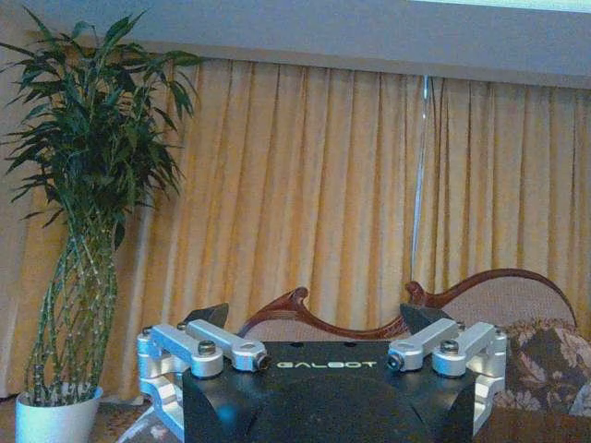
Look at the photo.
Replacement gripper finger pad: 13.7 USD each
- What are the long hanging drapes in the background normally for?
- They cover a window to block light and give privacy.
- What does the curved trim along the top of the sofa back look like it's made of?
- Carved, polished wood
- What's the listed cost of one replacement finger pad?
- 13.7 USD
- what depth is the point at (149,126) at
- 1.81 m.
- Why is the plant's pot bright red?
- The pot isn't red, it's white.
